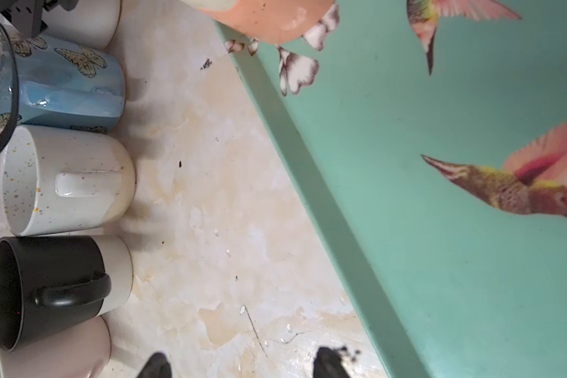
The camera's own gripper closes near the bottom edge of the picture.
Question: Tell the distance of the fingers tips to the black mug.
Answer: ~24.8 centimetres

